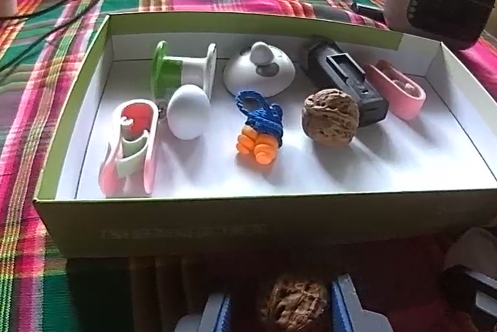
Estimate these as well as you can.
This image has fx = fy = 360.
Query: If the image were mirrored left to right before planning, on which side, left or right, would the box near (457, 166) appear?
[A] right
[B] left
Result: [B] left
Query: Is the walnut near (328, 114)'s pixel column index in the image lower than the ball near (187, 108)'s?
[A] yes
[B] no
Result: [B] no
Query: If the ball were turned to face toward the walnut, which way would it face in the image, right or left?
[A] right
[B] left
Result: [A] right
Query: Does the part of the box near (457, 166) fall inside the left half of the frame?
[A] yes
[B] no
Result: [B] no
